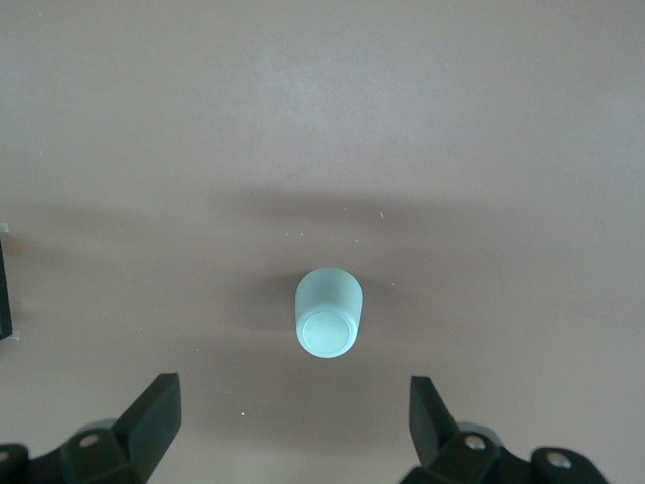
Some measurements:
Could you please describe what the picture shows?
The picture shows a pale blue-green, cup-like object on a smooth greyish surface, with two black gripper fingers at the bottom and part of a dark object at the left edge.

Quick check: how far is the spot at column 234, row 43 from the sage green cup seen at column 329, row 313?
27.9 centimetres.

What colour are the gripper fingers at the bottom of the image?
The gripper fingers are black.

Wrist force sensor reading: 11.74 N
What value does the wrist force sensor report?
The wrist force sensor reports 11.74 N.

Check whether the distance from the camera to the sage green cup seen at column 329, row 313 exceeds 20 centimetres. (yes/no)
Yes.

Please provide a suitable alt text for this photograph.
A single object lies on a plain surface in front of the two dark fingers of a gripper.

